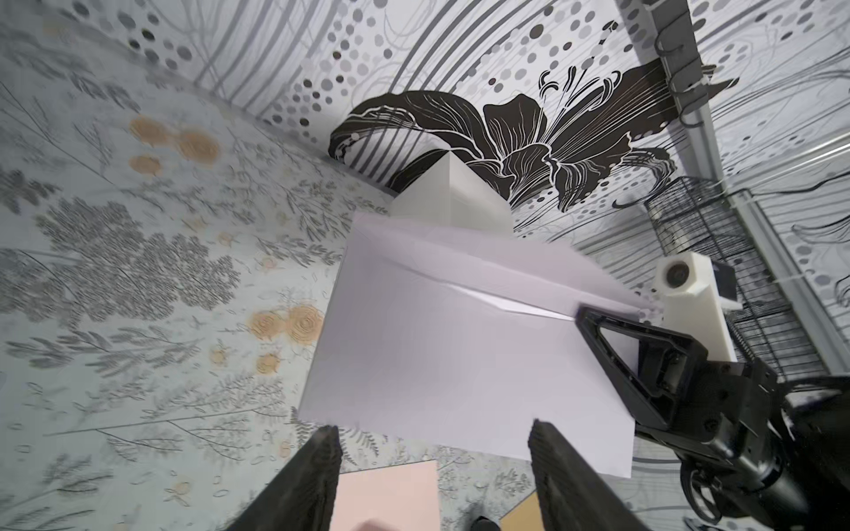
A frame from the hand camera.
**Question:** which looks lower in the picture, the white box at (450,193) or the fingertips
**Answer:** the fingertips

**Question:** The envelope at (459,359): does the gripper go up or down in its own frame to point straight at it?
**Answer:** down

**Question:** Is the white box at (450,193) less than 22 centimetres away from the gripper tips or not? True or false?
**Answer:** false

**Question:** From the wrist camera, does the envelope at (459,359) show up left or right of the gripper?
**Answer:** right

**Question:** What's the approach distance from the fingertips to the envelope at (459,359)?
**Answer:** 8.0 centimetres

